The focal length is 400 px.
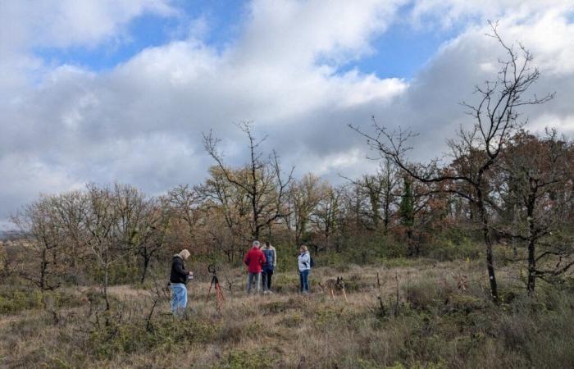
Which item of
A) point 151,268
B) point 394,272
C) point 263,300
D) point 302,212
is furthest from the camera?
point 302,212

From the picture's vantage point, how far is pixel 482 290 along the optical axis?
7395 millimetres

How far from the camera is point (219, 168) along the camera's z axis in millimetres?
38531

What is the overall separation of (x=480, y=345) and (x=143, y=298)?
10.2 metres

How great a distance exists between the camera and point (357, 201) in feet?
119

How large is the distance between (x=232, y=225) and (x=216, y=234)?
7.51ft

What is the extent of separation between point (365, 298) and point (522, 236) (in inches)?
181

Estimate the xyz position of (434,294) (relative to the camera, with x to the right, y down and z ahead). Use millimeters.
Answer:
(3040, 2278, 8352)

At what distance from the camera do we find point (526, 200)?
21.4 feet

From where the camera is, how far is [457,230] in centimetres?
2672

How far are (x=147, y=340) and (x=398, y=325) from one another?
13.5ft

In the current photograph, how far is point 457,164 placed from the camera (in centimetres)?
928

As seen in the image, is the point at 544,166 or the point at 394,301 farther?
the point at 544,166

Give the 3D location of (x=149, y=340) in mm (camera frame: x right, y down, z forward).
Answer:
(-2277, 2589, 6703)

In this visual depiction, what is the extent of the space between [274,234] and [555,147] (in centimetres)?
2552

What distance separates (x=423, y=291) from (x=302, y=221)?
30.8 m

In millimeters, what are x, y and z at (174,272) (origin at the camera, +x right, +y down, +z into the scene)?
(-2590, 2025, 9289)

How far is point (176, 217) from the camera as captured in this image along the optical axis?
3478cm

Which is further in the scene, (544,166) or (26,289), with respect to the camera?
(26,289)

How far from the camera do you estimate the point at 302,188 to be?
4122 cm

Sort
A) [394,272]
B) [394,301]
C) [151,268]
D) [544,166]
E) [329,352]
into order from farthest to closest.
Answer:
[151,268]
[394,272]
[544,166]
[394,301]
[329,352]

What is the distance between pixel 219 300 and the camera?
415 inches

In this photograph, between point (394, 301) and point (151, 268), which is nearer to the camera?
point (394, 301)
